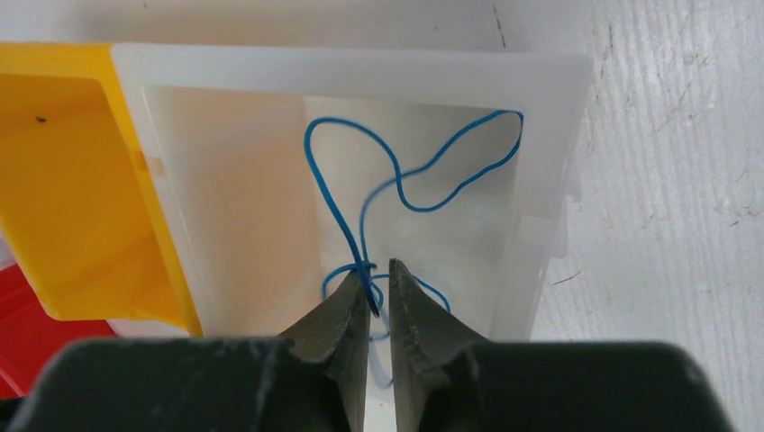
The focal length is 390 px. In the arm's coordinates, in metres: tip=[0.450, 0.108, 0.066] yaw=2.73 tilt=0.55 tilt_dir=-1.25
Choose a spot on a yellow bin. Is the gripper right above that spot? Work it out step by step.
Yellow bin: pixel (83, 227)
Spot straight below the gripper: (416, 207)
Gap right in the image ≈ -0.178 m
Gap up in the image ≈ -0.023 m
Image right, in the arm's axes = (cos(yaw), sin(yaw)) = (cos(2.73), sin(2.73)) = (-0.916, 0.400)
Image up, in the arm's axes = (-sin(yaw), cos(yaw)) = (-0.400, -0.916)
Move = gap right × image right + gap up × image up = -0.178 × (-0.916, 0.400) + (-0.023) × (-0.400, -0.916) = (0.172, -0.050) m
New position = tip + move = (0.450, 0.108) + (0.172, -0.050) = (0.622, 0.058) m
Distance to move = √(0.172² + (-0.050)²) = 0.179 m
Lined up (within 0.02 m)? 0.179 ≥ 0.02, so no
